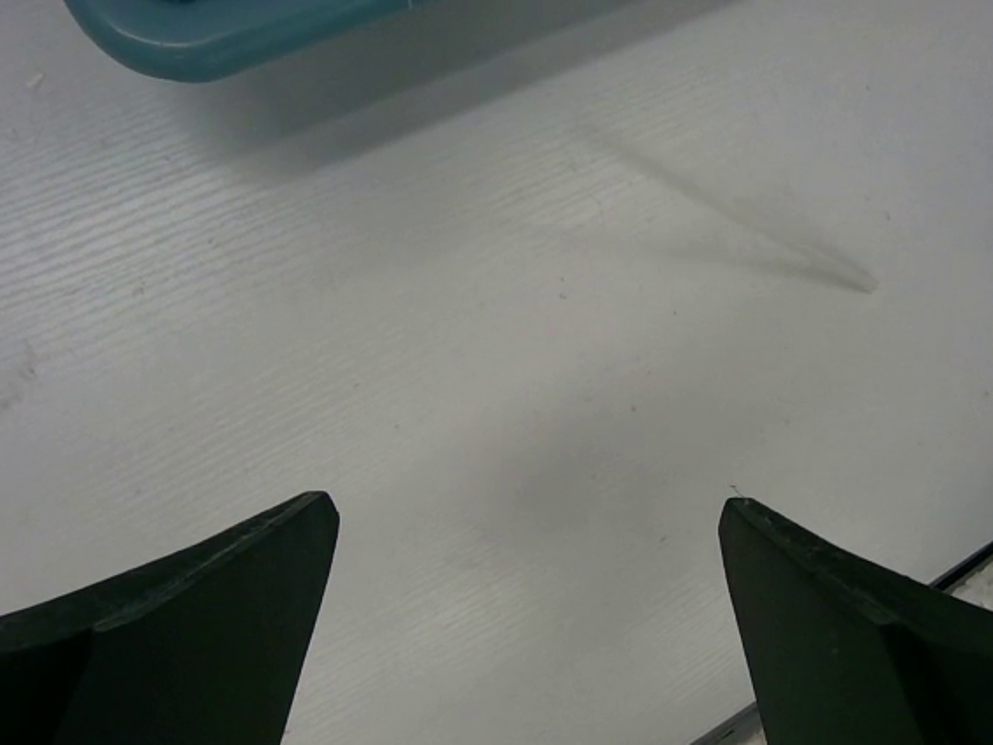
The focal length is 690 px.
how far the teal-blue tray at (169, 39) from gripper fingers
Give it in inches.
It measures 6.8 in.
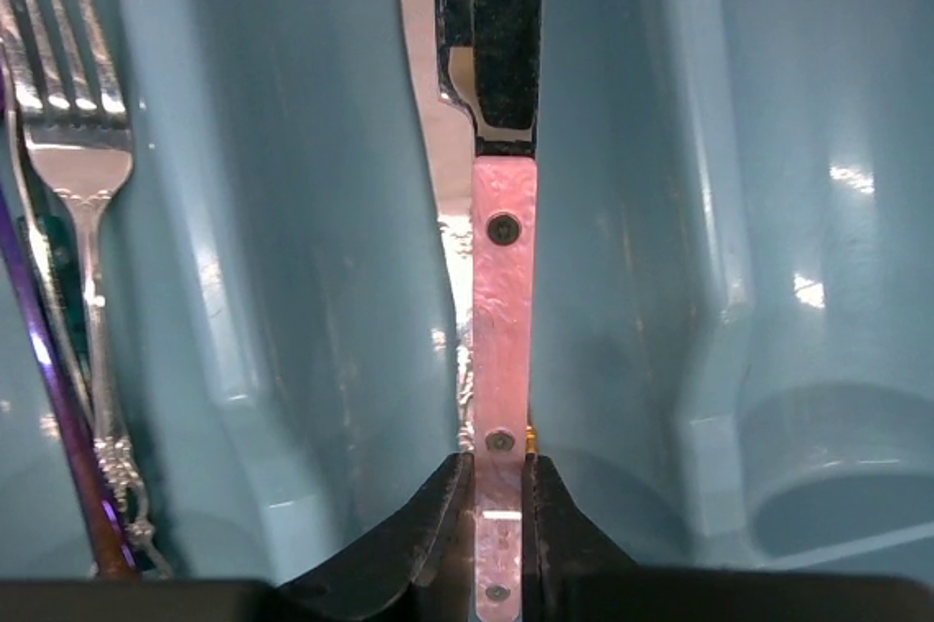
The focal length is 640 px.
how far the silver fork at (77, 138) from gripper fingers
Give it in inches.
It measures 6.2 in.
